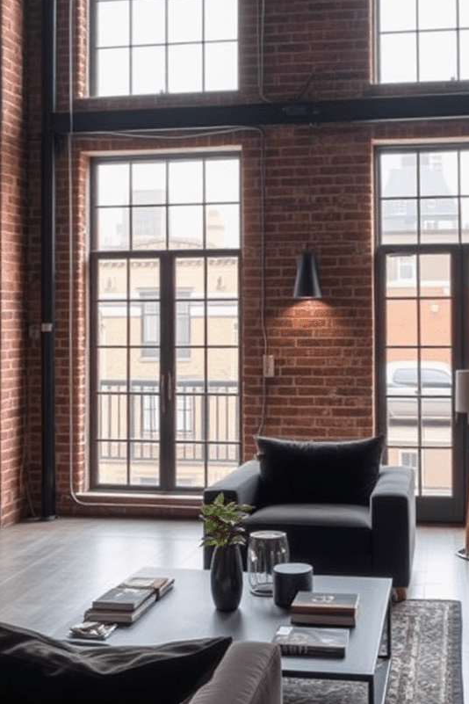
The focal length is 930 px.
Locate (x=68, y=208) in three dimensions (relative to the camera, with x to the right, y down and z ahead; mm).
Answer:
(-1357, -1179, 7634)

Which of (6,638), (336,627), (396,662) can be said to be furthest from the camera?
(396,662)

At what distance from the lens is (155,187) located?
25.3 feet

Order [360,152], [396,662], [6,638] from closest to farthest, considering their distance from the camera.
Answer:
[6,638]
[396,662]
[360,152]

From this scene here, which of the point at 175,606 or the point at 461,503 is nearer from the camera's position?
the point at 175,606

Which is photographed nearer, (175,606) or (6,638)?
(6,638)

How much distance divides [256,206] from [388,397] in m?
1.84

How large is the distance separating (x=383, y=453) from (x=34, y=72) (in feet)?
13.9

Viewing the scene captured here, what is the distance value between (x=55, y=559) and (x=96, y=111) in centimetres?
356

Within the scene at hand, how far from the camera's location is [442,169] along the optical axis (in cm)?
714

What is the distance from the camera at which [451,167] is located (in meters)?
7.12

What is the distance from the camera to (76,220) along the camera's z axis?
25.2ft

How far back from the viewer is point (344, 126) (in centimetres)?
708

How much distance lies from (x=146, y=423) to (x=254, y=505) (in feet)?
7.55

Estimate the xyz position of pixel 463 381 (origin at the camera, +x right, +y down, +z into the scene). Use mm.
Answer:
(1475, 192, 5932)

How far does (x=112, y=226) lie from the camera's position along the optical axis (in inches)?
308

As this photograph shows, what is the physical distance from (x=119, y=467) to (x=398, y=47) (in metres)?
4.10

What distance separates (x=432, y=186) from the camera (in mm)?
7161

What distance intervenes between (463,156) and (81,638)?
5.02m

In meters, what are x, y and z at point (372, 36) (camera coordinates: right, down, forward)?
(1.09, -2.50, 7.17)

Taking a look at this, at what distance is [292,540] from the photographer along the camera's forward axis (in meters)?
5.22

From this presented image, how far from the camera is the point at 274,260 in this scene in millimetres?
7257

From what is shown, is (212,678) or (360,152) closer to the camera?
(212,678)
